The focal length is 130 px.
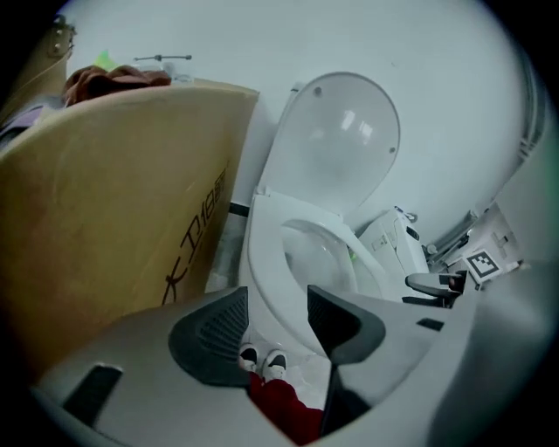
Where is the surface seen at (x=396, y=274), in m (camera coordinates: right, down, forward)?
(0.650, 0.280, 0.558)

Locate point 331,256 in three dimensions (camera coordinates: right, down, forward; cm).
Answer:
(19.6, 11.9, 45.8)

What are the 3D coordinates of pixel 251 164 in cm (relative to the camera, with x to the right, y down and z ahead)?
(-12.0, -27.6, 57.8)

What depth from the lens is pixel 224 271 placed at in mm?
599

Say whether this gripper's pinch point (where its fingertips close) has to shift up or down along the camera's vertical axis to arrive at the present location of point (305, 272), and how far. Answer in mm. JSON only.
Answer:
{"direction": "down", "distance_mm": 140}

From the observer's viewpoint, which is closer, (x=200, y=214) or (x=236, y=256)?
(x=200, y=214)

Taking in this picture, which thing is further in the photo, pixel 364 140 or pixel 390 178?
pixel 390 178

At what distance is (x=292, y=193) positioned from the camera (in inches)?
15.77

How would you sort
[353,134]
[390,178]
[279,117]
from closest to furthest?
[353,134] → [279,117] → [390,178]

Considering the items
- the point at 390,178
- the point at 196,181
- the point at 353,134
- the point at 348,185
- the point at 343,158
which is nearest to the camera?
the point at 196,181

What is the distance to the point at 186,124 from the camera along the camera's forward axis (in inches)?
3.90

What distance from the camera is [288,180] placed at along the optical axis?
14.52 inches

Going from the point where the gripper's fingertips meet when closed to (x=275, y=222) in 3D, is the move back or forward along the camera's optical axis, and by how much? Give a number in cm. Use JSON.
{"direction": "forward", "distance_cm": 23.5}

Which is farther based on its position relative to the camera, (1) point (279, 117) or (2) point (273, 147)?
(1) point (279, 117)

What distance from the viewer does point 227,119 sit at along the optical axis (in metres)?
0.205

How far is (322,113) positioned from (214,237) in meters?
0.503

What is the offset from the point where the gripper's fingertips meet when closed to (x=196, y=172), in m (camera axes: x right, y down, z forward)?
(-0.126, -0.128, 0.057)

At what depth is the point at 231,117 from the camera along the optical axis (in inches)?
8.55

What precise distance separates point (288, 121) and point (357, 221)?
0.864m

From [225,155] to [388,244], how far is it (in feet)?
2.956

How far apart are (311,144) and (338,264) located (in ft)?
1.251

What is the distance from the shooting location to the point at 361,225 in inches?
36.00

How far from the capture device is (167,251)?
0.136 meters

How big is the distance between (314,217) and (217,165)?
1.011ft

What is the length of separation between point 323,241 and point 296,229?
0.112m

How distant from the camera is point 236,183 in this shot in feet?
2.165

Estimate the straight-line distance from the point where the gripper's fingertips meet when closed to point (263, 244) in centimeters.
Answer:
18.6
